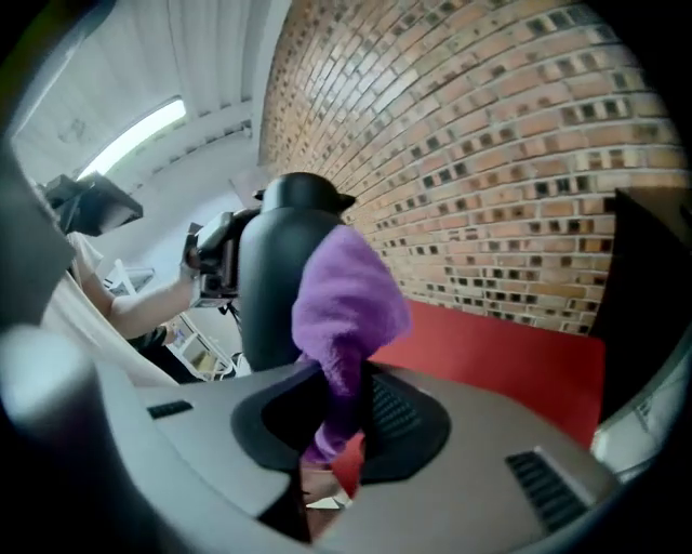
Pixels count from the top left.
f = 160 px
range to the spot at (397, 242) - 898 mm
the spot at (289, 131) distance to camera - 969 mm
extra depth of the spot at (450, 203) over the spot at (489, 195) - 132 mm
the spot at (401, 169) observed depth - 603 mm
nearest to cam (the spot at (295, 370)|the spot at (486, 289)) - the spot at (295, 370)
